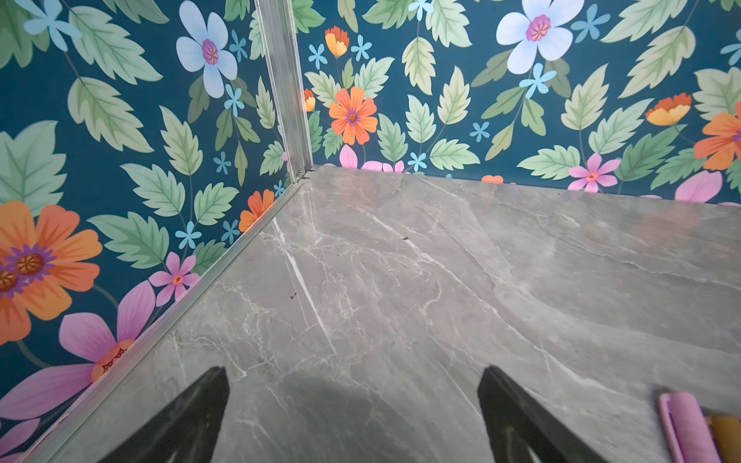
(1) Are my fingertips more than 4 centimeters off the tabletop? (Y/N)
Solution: Y
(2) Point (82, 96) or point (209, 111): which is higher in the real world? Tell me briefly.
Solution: Of point (82, 96) and point (209, 111), point (82, 96) is higher.
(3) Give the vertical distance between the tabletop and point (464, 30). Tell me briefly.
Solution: Relative to the tabletop, the height of point (464, 30) is 18 centimeters.
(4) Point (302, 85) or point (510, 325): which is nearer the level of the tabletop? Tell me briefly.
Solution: Of point (302, 85) and point (510, 325), point (510, 325) is lower.
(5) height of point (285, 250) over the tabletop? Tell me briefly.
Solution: Point (285, 250) is 0 centimeters above the tabletop.
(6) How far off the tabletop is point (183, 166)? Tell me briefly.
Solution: Relative to the tabletop, the height of point (183, 166) is 8 centimeters.
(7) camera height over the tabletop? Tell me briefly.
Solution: The camera is 19 centimeters above the tabletop.
